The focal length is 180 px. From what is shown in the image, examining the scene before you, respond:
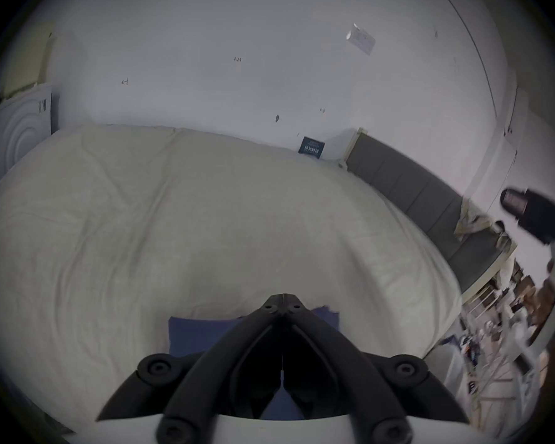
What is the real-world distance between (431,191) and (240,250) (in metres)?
0.86

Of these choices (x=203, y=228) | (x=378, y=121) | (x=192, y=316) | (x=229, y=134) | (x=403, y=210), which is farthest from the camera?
(x=378, y=121)

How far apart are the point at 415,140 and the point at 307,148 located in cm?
124.0

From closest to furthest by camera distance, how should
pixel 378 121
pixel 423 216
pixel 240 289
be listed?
pixel 240 289, pixel 423 216, pixel 378 121

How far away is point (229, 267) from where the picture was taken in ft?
1.00

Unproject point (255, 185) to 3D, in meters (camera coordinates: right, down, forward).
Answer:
(-0.071, -0.115, 0.552)

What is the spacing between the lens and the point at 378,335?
0.916 ft

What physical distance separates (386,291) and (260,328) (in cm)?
43.9

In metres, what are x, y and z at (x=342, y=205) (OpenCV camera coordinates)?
(0.249, -0.061, 0.648)

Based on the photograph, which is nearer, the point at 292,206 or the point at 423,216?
the point at 292,206

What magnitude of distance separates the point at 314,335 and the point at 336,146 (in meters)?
1.37

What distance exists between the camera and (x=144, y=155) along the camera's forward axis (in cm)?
46.7

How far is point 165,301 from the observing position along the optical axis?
0.21 m

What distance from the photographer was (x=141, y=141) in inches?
21.39

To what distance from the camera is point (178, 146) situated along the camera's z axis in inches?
23.89

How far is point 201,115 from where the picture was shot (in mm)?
847

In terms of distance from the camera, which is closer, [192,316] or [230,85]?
[192,316]

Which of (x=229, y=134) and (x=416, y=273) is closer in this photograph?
(x=416, y=273)

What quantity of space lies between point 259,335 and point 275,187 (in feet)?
1.79

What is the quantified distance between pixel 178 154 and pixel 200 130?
47.0 cm

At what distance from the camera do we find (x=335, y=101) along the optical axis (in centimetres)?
97.0

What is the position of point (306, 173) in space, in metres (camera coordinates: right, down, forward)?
(0.137, -0.227, 0.805)

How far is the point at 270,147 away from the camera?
98.8 centimetres
